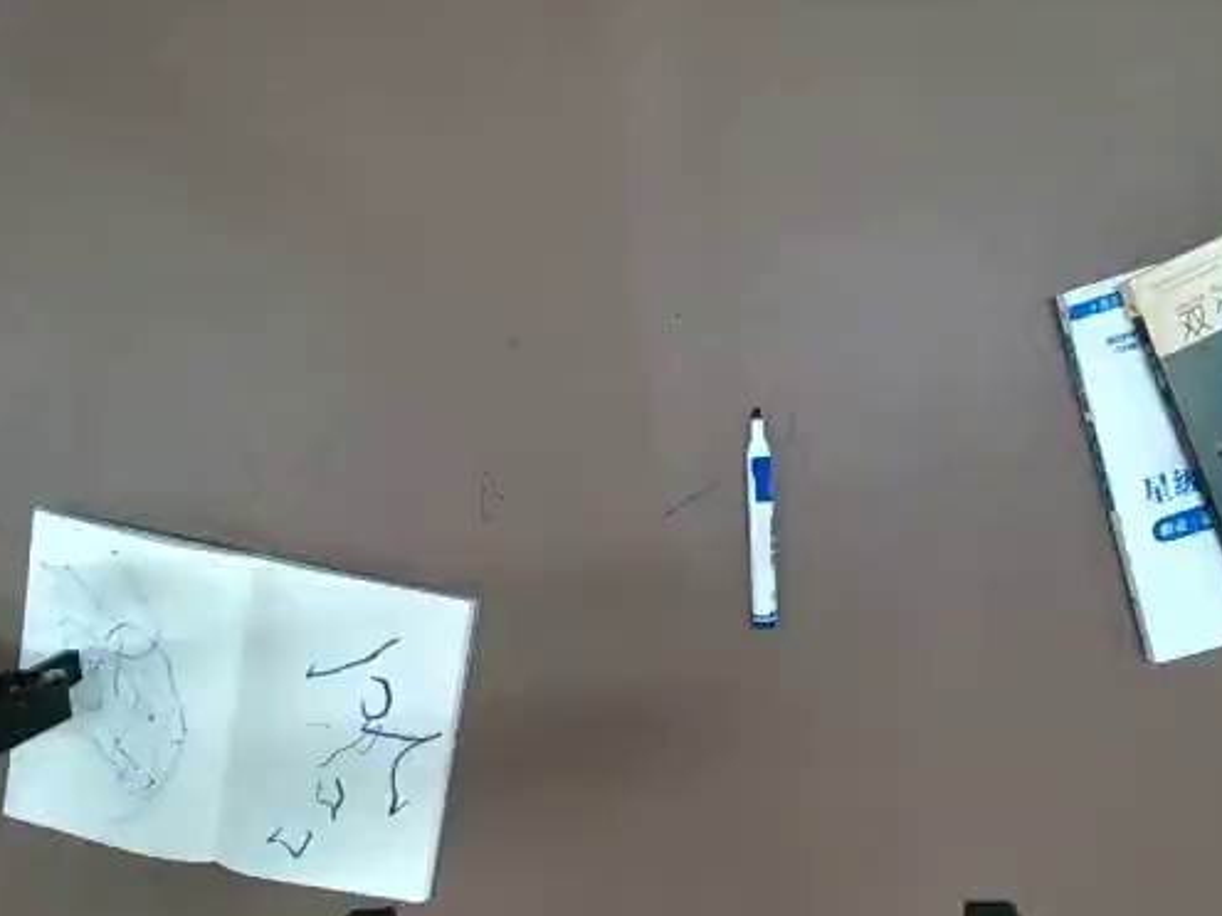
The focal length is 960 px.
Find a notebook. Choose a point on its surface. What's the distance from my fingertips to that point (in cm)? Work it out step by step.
Where the fingertips would meet: at (691, 909), depth: about 15.6 cm
Notebook: at (322, 695), depth: about 62.1 cm
Ahead = object depth - fingertip depth = 62.1 - 15.6 = 46.5 cm
Right of the fingertips: about -26.6 cm
Down from the fingertips: about 2.4 cm
Straight-line distance = sqrt(ahead^2 + right^2 + down^2) = sqrt(46.5^2 + (-26.6)^2 + 2.4^2) = 53.6 cm
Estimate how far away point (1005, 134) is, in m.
0.57
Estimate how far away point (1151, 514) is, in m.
0.59
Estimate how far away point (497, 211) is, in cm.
58.3
